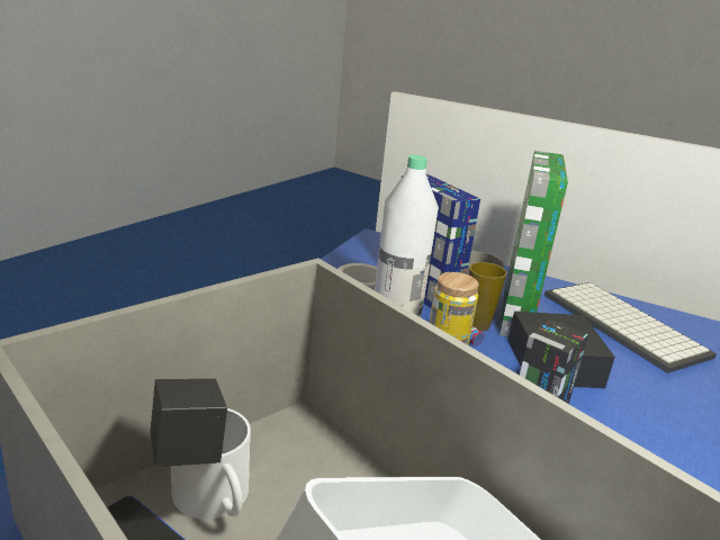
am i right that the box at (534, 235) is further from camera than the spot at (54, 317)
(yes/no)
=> No.
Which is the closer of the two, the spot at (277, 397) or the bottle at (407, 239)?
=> The spot at (277, 397).
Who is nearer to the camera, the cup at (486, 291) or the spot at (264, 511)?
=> The spot at (264, 511).
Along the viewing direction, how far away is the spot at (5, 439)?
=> 62.7 centimetres.
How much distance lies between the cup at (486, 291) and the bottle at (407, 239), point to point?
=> 19.3 centimetres.
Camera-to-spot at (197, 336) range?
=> 75.7 centimetres.
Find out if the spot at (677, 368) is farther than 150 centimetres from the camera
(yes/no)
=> No.
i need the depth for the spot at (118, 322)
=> 67.9 centimetres.
